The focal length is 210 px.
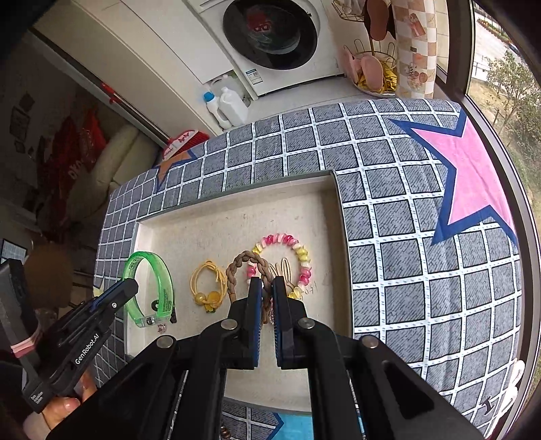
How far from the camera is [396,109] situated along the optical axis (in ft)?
0.63

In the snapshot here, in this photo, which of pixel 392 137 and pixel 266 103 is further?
pixel 266 103

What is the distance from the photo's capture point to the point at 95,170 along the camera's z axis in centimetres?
82.6

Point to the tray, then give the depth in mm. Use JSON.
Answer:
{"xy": [236, 206], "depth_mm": 239}

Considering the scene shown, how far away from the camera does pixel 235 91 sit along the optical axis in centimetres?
105.4

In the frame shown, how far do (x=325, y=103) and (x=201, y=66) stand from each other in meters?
0.77

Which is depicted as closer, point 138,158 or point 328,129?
point 328,129

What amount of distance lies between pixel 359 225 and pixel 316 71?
121.2 centimetres

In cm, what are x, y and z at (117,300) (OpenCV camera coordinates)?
(-14.2, 6.6, 15.5)

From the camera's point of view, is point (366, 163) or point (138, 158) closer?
point (366, 163)

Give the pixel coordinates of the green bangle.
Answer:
(159,270)

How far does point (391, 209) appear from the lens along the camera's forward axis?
0.17 metres

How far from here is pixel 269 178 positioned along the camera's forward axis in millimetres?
240

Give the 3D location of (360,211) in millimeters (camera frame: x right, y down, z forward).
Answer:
(92, -19, 184)

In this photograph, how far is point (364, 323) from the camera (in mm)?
152

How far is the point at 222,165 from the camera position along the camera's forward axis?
11.02 inches

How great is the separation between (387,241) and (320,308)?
0.279 feet

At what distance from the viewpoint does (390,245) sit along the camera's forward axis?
16.2 cm

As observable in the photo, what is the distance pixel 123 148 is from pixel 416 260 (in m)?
1.32
